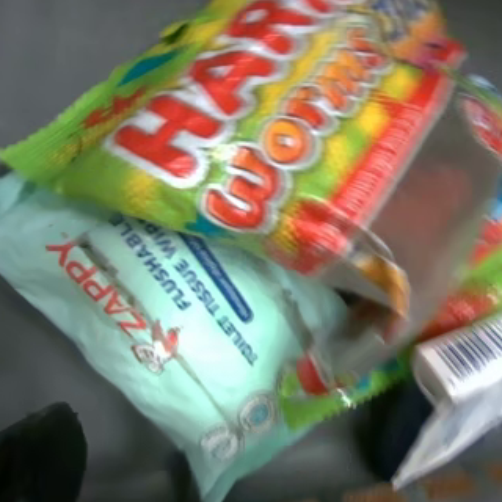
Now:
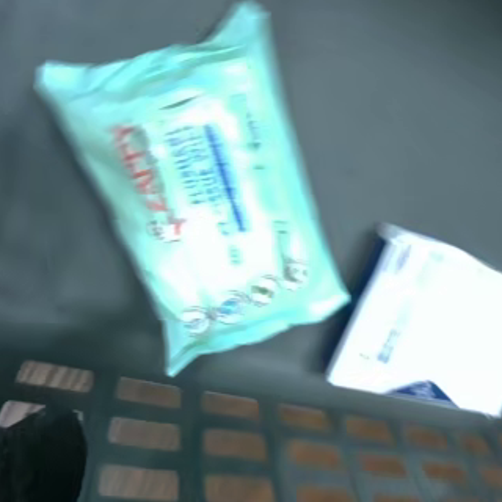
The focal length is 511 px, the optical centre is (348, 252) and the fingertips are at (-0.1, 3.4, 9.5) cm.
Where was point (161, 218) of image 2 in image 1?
[143, 337]
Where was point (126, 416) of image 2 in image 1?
out of view
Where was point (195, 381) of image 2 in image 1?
out of view
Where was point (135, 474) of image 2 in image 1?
out of view
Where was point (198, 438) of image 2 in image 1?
out of view
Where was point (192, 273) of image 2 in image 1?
[201, 389]
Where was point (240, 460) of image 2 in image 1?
out of view
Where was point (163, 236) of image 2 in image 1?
[153, 357]
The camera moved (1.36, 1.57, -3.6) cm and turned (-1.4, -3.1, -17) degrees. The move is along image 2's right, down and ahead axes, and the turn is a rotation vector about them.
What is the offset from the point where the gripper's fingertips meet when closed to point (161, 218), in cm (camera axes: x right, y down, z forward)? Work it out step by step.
Same point in image 1: (143, 337)
Lens distortion: small
With the camera's turn undone = (143, 337) rotated by (1.4, 3.1, 17) degrees = (161, 265)
Shift in y = 265 - 218 = 47 px
Pixels from centre = 265 - 252 = 13 px
Depth = (focal length * move down - pixels from centre * move ahead) / shift = (511 * 1.57 - 13 * (-3.6)) / 47 = (802.27 - (-46.8)) / 47 = 849.07 / 47 = 18.1 cm
Right of the camera = (x - centre x) * depth / focal length = (161 - 348) * 18.1 / 511 = -6.6 cm
Down from the camera = (y - centre y) * depth / focal length = (218 - 252) * 18.1 / 511 = -1.2 cm
Offset = (right, down, depth) - fingertips = (-6.6, -1.2, 18.1) - (-0.1, 3.4, 9.5) = (-6.5, -4.6, 8.6) cm
Between the fingers? no
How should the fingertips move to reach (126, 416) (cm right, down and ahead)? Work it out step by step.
Same point in image 1: out of view, so can't triangulate
Estimated depth ~ 19.6 cm
Right of the camera = (x - centre x) * depth / focal length = (126 - 348) * 19.6 / 511 = -8.5 cm
Down from the camera = (y - centre y) * depth / focal length = (416 - 252) * 19.6 / 511 = 6.3 cm
Offset = (right, down, depth) - fingertips = (-8.5, 6.3, 19.6) - (-0.1, 3.4, 9.5) = (-8.4, 2.9, 10.1) cm
Between the fingers? no
